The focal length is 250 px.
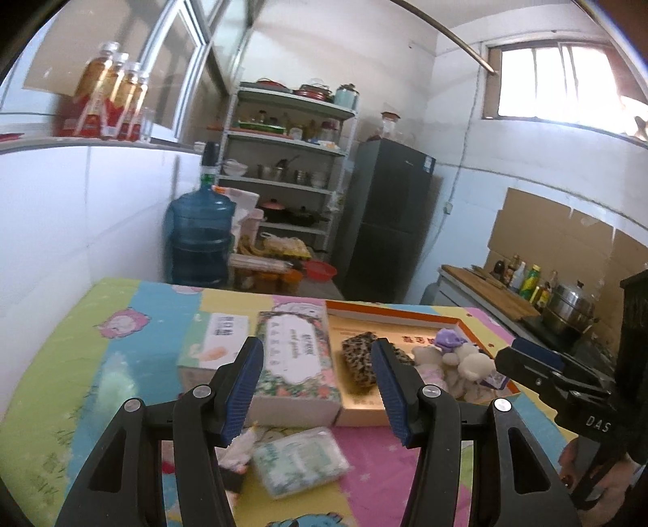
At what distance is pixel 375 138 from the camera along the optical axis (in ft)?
6.057

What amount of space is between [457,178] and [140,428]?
7.755 ft

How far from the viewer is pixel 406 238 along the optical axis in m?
2.146

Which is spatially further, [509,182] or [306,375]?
[509,182]

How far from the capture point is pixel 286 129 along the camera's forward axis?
6.348ft

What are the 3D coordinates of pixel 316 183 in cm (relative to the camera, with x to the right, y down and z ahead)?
(-2.6, -85.0, 217.1)

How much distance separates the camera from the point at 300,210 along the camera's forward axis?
2158 millimetres

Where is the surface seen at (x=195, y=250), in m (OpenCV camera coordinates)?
(-0.488, -0.105, 0.900)

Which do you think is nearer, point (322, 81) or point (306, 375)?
point (306, 375)

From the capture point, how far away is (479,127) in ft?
4.970

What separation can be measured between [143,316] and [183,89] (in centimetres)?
110.3

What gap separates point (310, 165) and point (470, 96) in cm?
172.8

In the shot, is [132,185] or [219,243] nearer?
[132,185]

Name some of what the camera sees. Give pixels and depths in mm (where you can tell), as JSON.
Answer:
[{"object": "soft tissue pack", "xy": [300, 460], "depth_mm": 169}, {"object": "counter", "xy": [486, 290], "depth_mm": 1081}, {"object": "steel pot", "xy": [568, 308]}]

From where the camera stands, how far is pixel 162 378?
0.753 feet

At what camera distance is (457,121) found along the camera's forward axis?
5.729ft

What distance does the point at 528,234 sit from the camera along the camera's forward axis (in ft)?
3.879

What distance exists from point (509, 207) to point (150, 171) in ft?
6.531
